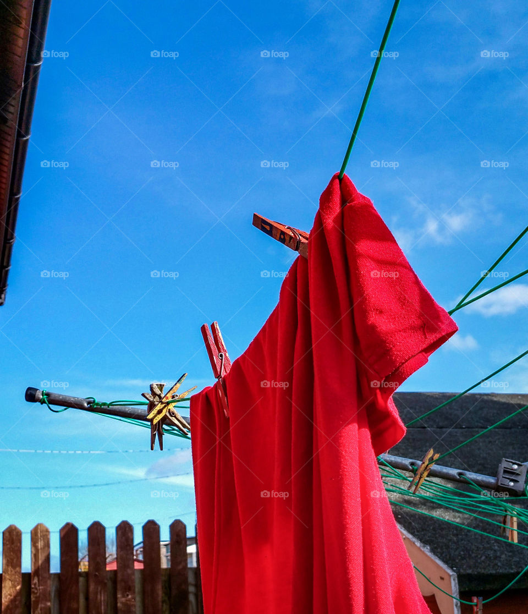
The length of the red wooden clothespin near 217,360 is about 8.1 cm.
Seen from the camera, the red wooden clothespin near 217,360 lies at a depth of 69.7 cm.
